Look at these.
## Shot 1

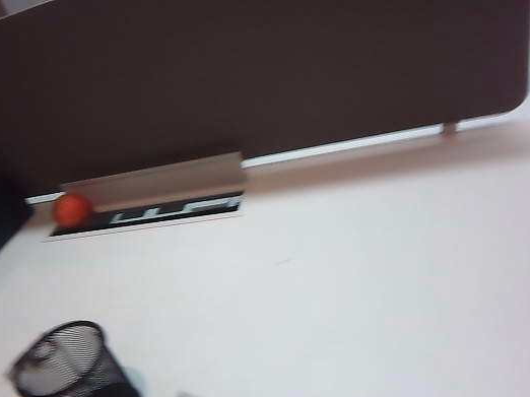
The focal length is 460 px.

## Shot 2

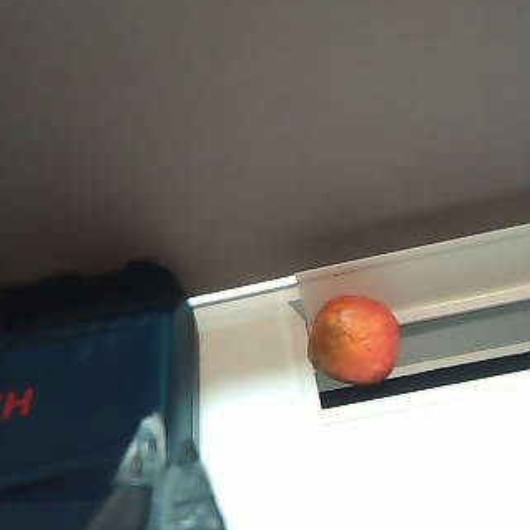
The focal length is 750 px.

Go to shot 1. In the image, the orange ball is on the left.
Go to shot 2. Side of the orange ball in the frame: right.
